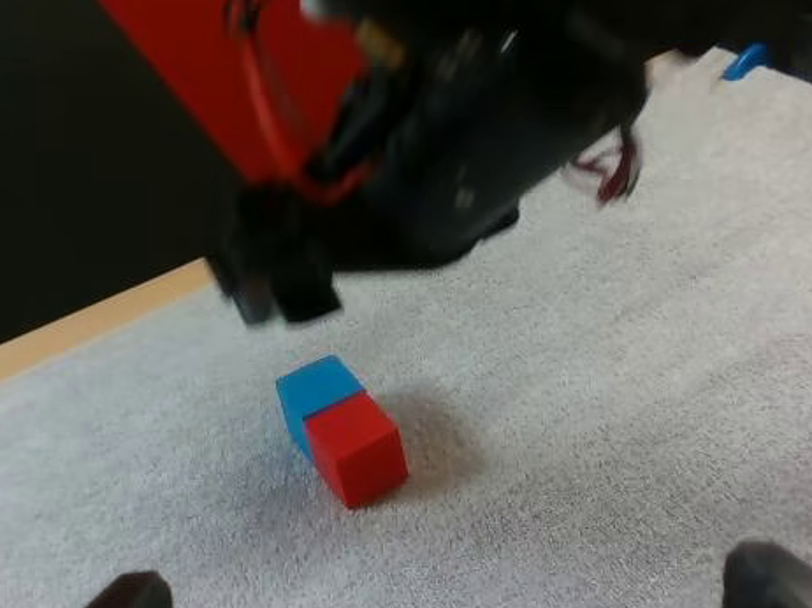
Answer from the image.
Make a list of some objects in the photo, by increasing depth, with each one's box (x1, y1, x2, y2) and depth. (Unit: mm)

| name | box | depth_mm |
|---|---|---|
| red cube | [306, 392, 408, 508] | 565 |
| blue cube | [276, 355, 364, 459] | 608 |

